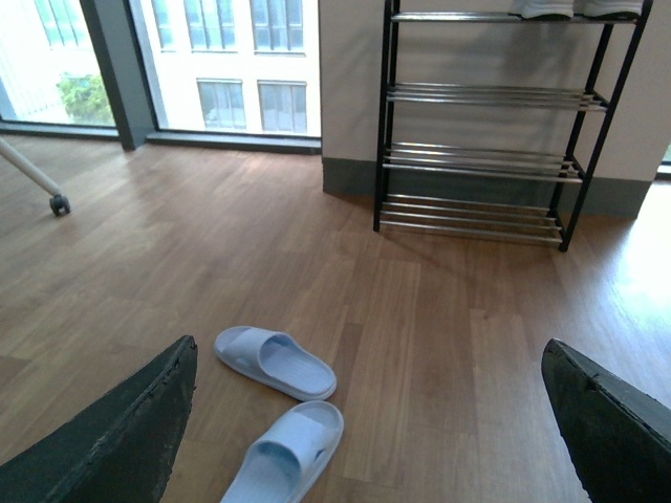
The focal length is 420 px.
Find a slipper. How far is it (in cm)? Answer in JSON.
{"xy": [268, 356], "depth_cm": 73.0}
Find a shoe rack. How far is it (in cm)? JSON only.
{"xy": [527, 224], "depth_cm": 119.9}
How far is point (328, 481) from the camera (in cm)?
58.6
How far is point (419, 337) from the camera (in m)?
0.820
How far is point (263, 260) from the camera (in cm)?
104.4
